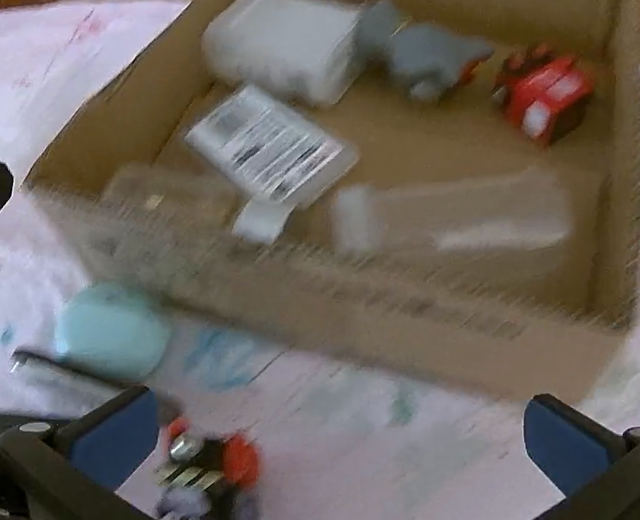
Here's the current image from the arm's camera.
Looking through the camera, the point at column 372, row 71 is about 33.2cm away.
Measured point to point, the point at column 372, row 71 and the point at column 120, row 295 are 19.7cm apart.
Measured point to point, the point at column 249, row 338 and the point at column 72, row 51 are 31.6cm apart.
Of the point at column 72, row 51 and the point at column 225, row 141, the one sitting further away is the point at column 72, row 51.
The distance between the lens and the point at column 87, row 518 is 6.3cm.
